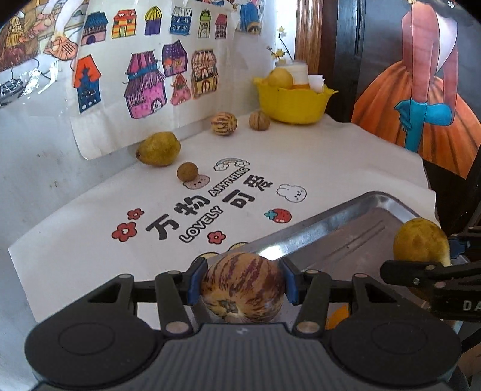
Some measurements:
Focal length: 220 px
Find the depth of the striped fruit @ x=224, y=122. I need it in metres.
0.415 m
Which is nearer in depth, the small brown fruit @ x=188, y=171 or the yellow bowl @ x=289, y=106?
the small brown fruit
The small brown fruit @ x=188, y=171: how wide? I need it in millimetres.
30 mm
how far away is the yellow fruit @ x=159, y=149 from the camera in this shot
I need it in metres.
0.313 m
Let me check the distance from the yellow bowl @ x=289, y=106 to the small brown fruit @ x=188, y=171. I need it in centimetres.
30.5 cm
